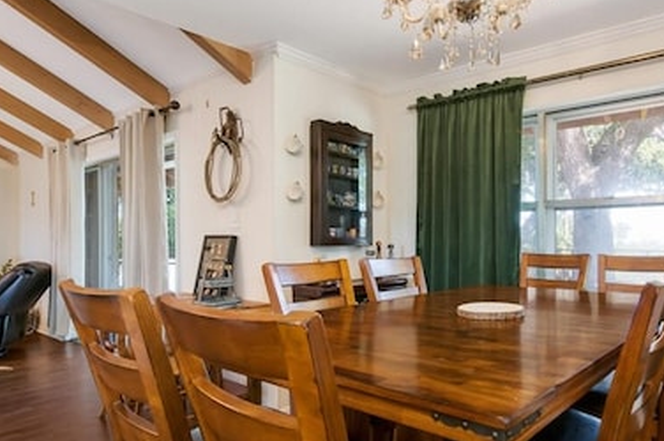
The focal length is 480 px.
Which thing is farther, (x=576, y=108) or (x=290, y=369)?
(x=576, y=108)

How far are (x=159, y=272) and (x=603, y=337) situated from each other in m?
3.87

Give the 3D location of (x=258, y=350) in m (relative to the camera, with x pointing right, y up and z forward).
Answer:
(-0.10, -0.18, 0.69)

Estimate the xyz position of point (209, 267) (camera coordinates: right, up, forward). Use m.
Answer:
(-0.85, -0.35, 3.69)

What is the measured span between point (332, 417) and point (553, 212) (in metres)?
2.83

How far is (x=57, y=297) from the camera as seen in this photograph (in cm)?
627

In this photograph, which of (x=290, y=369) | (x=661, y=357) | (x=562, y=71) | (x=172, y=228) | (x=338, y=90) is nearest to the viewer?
(x=290, y=369)

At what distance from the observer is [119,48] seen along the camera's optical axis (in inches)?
167

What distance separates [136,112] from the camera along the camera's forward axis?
4.78 metres

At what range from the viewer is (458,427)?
0.74 m

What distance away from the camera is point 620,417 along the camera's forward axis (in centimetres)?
89

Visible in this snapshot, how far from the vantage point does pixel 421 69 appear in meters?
3.58

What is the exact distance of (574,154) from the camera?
9.70ft

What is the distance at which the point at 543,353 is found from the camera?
104 centimetres

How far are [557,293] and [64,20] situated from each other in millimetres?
3803

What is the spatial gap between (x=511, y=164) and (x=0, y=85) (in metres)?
5.26

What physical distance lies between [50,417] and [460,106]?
3.38 m

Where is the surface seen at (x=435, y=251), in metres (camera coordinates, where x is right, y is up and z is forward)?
(0.78, -0.23, 3.43)

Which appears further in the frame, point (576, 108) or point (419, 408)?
point (576, 108)

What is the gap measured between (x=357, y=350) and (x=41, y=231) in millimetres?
6859

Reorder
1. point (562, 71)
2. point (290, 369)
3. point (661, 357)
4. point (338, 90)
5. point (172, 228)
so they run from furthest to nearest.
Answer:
point (172, 228)
point (338, 90)
point (562, 71)
point (661, 357)
point (290, 369)

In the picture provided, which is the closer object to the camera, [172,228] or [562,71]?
[562,71]

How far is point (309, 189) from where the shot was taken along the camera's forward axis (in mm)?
3465
